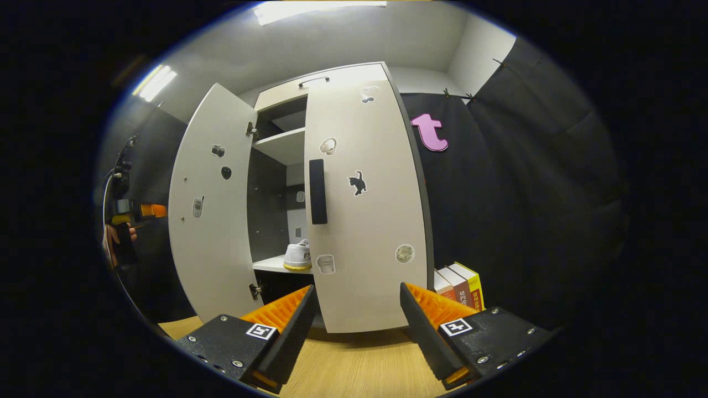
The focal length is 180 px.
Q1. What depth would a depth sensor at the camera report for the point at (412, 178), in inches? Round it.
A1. About 15 in

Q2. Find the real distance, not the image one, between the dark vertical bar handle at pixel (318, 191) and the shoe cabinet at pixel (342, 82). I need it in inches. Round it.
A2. About 19 in

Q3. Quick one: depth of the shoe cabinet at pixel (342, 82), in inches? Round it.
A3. About 19 in

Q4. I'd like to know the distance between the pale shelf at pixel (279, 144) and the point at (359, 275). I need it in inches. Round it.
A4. About 21 in

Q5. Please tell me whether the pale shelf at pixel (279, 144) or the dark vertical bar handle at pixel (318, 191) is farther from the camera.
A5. The pale shelf

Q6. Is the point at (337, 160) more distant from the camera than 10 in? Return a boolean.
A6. True

